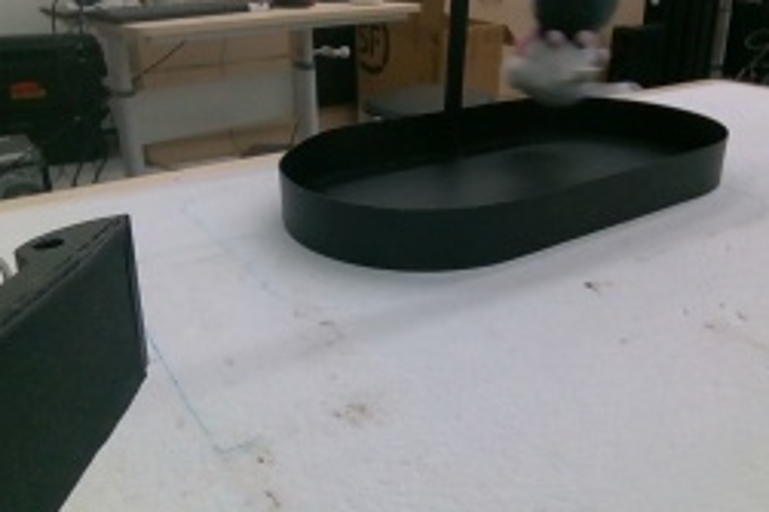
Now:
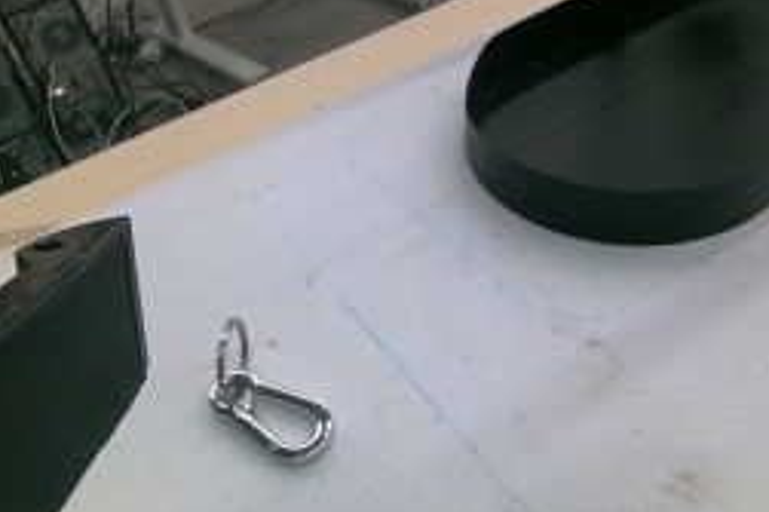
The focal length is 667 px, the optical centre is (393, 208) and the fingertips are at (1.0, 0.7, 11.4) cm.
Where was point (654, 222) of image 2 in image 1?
[409, 244]
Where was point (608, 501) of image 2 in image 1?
[278, 418]
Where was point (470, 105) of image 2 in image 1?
[289, 168]
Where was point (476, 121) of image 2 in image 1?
[295, 180]
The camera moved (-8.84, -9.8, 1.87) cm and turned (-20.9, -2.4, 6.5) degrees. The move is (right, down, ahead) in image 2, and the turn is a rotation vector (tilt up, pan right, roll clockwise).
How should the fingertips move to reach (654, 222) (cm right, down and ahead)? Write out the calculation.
Same point in image 1: (409, 244)
Lens distortion: small
Without the rotation = (409, 244) rotated by (20.9, 2.4, -6.5) degrees = (429, -10)
Disparity in y = -10 - 222 = -232 px
Pixels from centre = -10 - 208 = -218 px
Depth = (focal length * move down - pixels from centre * move ahead) / disparity = (667 * (-9.8) - (-218) * 1.87) / (-232) = (-6536.6 - (-407.66)) / (-232) = -6128.94 / (-232) = 26.4 cm
Right of the camera = (x - centre x) * depth / focal length = (654 - 393) * 26.4 / 667 = 10.3 cm
Down from the camera = (y - centre y) * depth / focal length = (222 - 208) * 26.4 / 667 = 0.6 cm
From the fingertips = (right, down, depth) - fingertips = (10.3, 0.6, 26.4) - (1.0, 0.7, 11.4) = (9.3, -0.1, 15.0) cm
Between the fingers? no
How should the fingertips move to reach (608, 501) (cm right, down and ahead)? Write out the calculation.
Same point in image 1: (278, 418)
Lens distortion: small
Without the rotation = (278, 418) rotated by (20.9, 2.4, -6.5) degrees = (321, 177)
Disparity in y = 177 - 501 = -324 px
Pixels from centre = 177 - 208 = -31 px
Depth = (focal length * move down - pixels from centre * move ahead) / disparity = (667 * (-9.8) - (-31) * 1.87) / (-324) = (-6536.6 - (-57.97)) / (-324) = -6478.63 / (-324) = 20.0 cm
Right of the camera = (x - centre x) * depth / focal length = (608 - 393) * 20.0 / 667 = 6.4 cm
Down from the camera = (y - centre y) * depth / focal length = (501 - 208) * 20.0 / 667 = 8.8 cm
From the fingertips = (right, down, depth) - fingertips = (6.4, 8.8, 20.0) - (1.0, 0.7, 11.4) = (5.4, 8.1, 8.6) cm
Between the fingers? no
